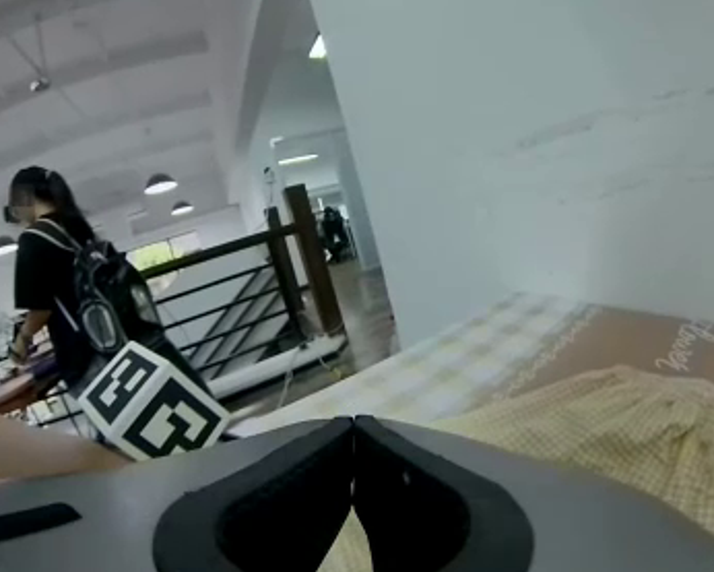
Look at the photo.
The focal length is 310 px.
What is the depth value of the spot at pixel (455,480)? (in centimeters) 6.5 cm
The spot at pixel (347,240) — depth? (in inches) 202.1 in
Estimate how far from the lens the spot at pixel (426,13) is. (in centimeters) 51.8 cm
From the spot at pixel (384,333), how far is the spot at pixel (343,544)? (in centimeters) 243.3 cm
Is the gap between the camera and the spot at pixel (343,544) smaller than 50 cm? yes
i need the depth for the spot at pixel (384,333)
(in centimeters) 262.7 cm
